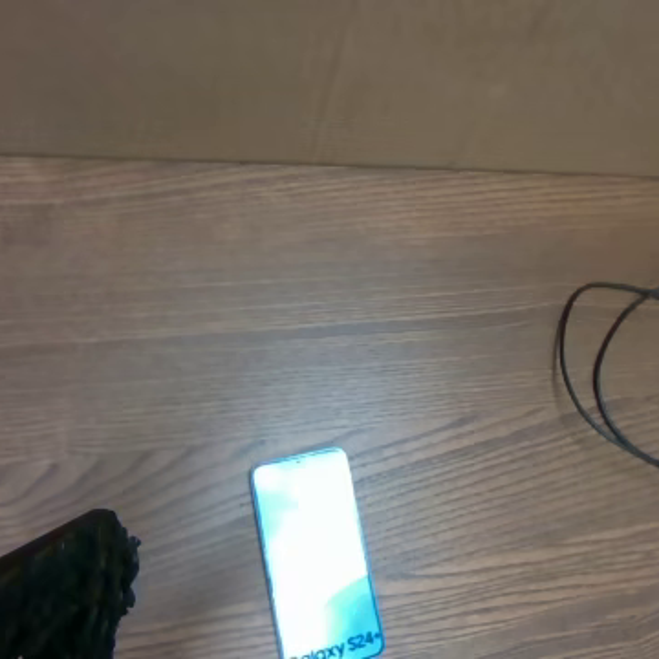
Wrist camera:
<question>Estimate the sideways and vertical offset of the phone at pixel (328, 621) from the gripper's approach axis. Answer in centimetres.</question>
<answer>left by 6.6 centimetres, down by 31.6 centimetres</answer>
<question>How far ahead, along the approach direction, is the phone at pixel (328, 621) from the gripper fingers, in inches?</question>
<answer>9.0 inches</answer>
